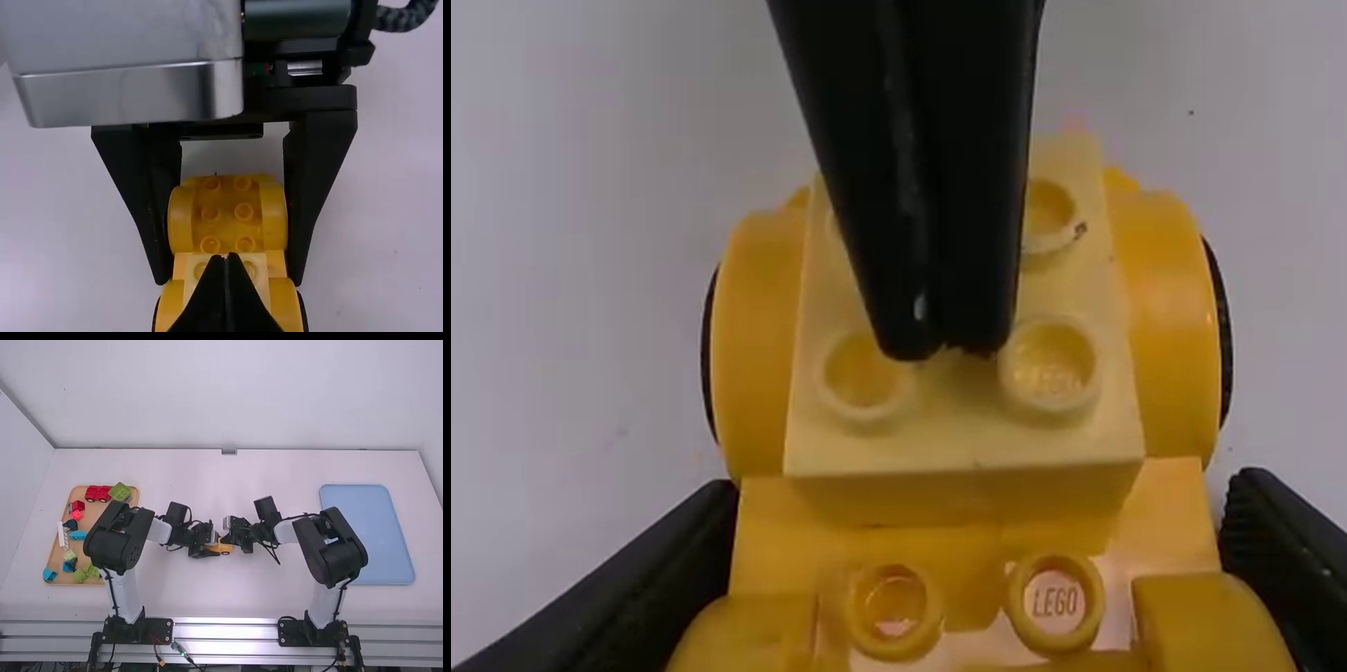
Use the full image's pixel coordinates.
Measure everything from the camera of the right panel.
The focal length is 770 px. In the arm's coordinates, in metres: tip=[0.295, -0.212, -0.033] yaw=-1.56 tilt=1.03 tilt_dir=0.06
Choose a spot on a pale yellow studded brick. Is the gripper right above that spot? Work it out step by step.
Pale yellow studded brick: pixel (964, 422)
Where the gripper would land: (987, 520)
Offset right in the image: about 0.001 m
Offset up in the image: about 0.000 m
Image right, in the arm's axes = (cos(yaw), sin(yaw)) = (cos(-1.56), sin(-1.56)) = (0.011, -1.000)
Image up, in the arm's axes = (-sin(yaw), cos(yaw)) = (1.000, 0.011)
Move = offset right * image right + offset up * image up = 0.001 * (0.011, -1.000) + 0.000 * (1.000, 0.011) = (0.000, -0.001) m
New position = tip + move = (0.295, -0.212) + (0.000, -0.001) = (0.295, -0.213) m
Length of the move = sqrt(0.000^2 + (-0.001)^2) = 0.001 m
Lined up (within 0.02 m)? 0.001 < 0.02, so yes
